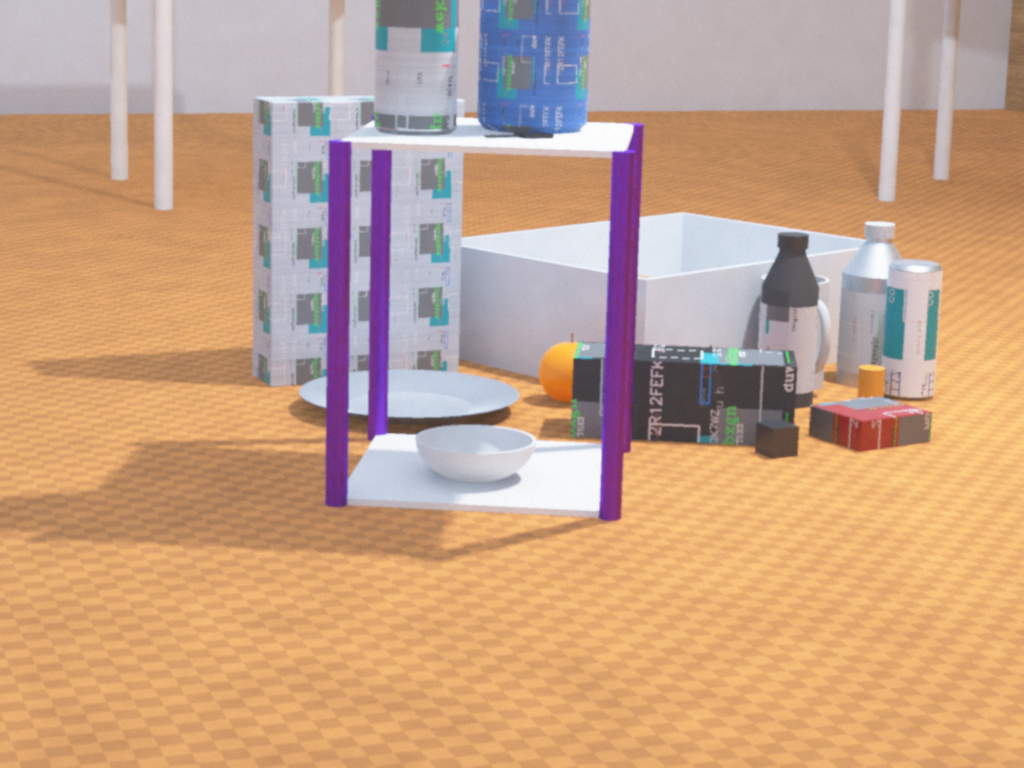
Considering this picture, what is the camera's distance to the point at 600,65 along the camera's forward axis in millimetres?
5240

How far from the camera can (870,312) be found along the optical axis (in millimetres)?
2180

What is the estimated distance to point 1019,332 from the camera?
2.529 m

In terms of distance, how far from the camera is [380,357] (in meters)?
1.907

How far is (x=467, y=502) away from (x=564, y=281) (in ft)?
1.642

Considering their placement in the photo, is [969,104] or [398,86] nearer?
[398,86]

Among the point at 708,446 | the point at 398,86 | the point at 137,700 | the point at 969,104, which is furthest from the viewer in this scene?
the point at 969,104

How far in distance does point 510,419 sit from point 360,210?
0.273 metres

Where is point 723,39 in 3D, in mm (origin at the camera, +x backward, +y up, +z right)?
(-5337, 845, 519)

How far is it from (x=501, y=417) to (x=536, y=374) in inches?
7.43

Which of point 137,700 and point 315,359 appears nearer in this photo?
point 137,700

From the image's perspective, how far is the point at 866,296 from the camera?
217.8 cm

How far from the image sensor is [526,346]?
221.5 centimetres

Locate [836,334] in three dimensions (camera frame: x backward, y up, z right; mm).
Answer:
(-2319, 53, 346)

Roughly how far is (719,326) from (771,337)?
97mm

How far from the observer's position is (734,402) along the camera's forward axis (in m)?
1.941

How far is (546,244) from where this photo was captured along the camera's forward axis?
2.407 metres

